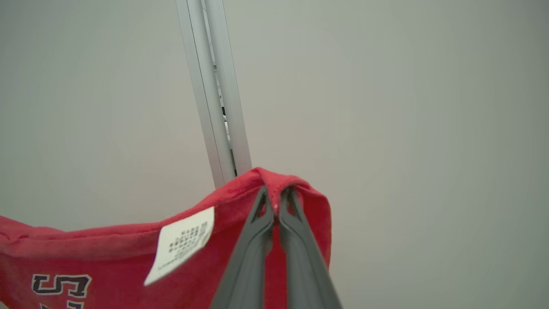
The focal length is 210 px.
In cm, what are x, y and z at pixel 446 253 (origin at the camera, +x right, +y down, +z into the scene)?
(28.3, 16.3, 33.4)

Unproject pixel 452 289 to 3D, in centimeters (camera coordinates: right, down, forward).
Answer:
(30.1, 22.8, 33.8)

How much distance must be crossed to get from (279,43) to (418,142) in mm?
266

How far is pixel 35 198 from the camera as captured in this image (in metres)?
0.441

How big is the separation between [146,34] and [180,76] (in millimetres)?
98

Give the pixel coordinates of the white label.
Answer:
(180, 244)

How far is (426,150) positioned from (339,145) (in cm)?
13.2

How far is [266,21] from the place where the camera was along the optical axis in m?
0.335

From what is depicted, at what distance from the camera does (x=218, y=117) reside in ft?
1.227

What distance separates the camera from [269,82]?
1.147 ft

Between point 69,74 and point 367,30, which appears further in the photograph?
point 69,74

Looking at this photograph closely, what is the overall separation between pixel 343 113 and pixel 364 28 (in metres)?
0.127

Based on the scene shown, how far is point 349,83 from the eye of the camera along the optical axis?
32.7 centimetres

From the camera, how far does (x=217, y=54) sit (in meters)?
0.359

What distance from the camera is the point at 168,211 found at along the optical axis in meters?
0.404

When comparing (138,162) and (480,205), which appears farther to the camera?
(138,162)

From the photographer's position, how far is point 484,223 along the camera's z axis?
318mm
